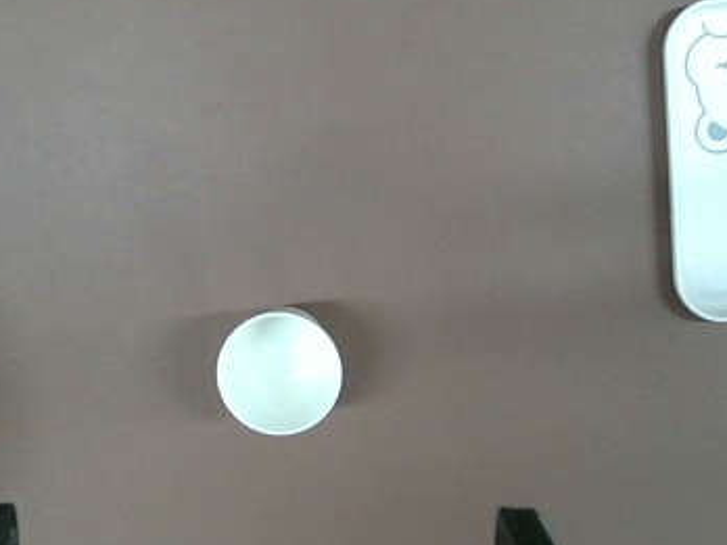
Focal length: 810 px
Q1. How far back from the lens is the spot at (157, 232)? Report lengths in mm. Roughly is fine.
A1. 567

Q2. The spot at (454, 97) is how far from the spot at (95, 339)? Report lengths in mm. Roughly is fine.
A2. 308

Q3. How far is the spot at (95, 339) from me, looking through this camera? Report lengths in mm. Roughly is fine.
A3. 574

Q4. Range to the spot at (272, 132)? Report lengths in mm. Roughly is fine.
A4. 562

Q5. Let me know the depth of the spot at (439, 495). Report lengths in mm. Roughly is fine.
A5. 600

